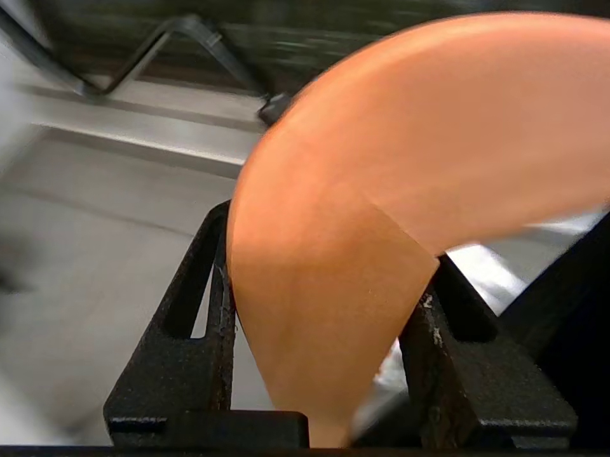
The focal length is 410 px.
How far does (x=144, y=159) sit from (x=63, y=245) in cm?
36.8

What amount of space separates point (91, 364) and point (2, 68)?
97.0 cm

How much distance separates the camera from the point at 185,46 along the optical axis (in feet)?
3.522

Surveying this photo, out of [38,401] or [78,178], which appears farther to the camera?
[78,178]

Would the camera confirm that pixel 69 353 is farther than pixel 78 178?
No

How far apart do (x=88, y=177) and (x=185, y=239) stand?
1.525ft

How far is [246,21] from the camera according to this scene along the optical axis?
968 millimetres

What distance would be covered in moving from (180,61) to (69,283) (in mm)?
700

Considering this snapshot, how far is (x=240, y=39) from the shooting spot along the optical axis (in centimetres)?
100.6

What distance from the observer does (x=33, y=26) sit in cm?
122.4

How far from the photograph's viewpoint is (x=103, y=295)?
3.627 ft

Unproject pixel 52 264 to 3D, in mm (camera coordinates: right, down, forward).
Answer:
(-745, 106, 1167)

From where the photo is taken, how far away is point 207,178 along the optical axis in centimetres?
130.6

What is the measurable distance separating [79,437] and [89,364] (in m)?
0.169

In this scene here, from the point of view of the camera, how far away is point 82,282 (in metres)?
1.128

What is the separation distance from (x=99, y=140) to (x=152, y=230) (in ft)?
1.282

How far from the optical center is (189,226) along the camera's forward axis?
122.1 centimetres

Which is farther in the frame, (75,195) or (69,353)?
(75,195)

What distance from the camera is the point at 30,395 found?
95.5cm

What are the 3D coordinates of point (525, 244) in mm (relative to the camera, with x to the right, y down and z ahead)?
(569, 40, 1097)

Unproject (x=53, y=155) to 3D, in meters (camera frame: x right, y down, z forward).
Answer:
(-0.903, -0.265, 1.423)
